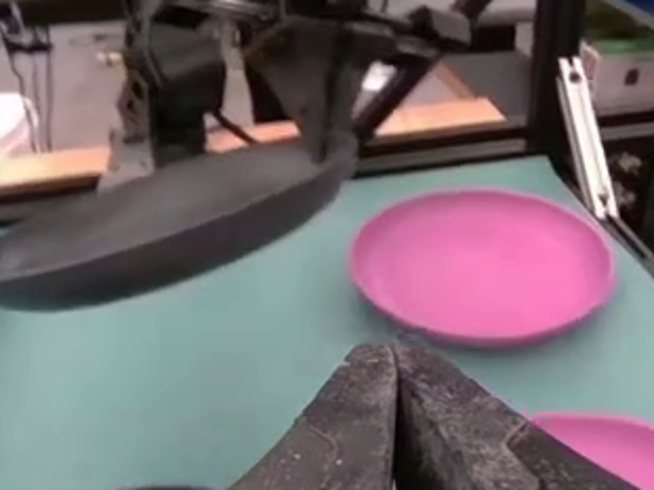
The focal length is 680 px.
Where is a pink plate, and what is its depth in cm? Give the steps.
Position in the image: (482, 263)
Edge pixels: (352, 268), (612, 268)
Apparent size = 612 - 352 = 260 px
Physical size ~ 18.8 cm
Depth = focal length * physical size / apparent size = 680 * 18.8 / 260 = 49.2 cm
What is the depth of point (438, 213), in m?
0.577
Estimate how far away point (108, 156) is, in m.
0.732
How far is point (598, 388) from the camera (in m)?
0.418
